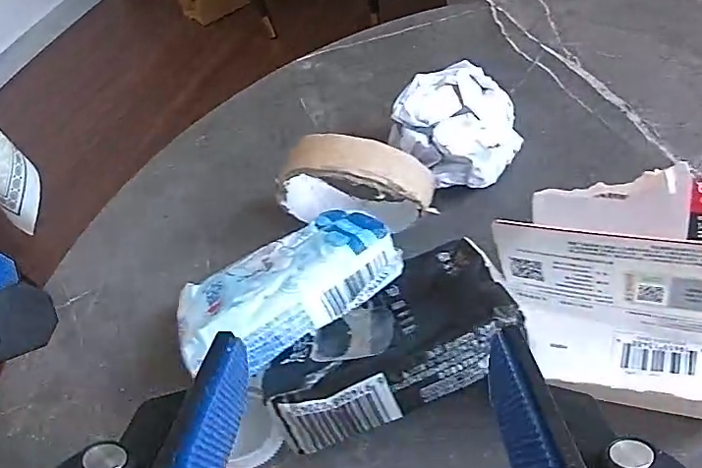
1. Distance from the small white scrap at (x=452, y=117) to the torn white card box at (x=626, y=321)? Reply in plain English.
The segment joining the torn white card box at (x=626, y=321) and the small white scrap at (x=452, y=117) has a length of 96 millimetres.
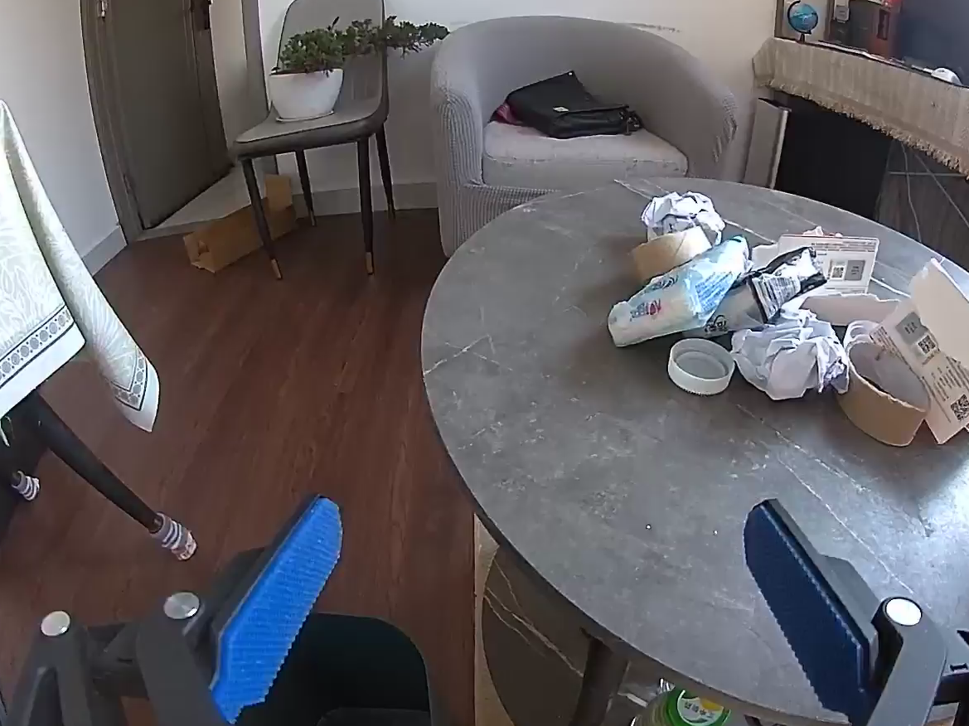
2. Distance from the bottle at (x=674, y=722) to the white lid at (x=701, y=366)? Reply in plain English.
The segment joining the white lid at (x=701, y=366) and the bottle at (x=674, y=722) has a length of 260 millimetres.
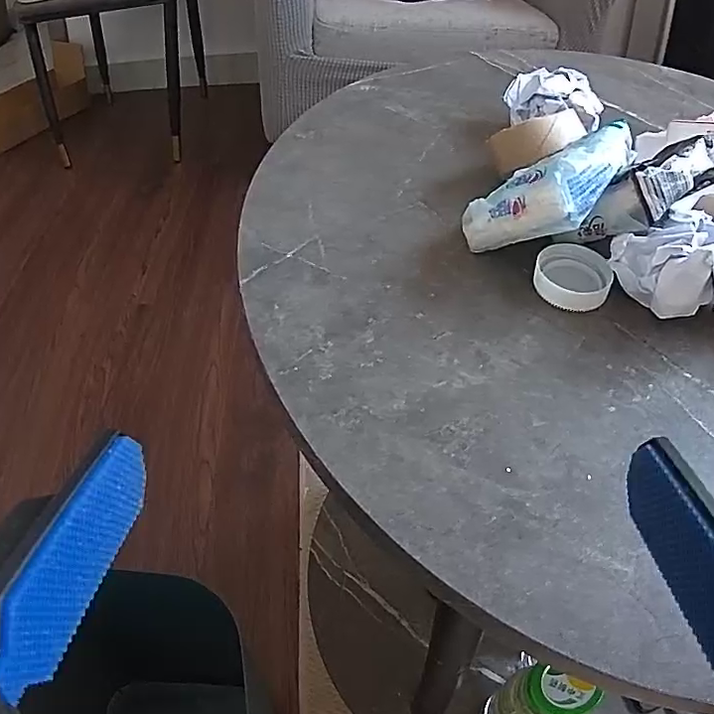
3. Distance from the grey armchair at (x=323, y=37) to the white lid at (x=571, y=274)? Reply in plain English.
The segment joining the white lid at (x=571, y=274) and the grey armchair at (x=323, y=37) has a length of 936 millimetres.
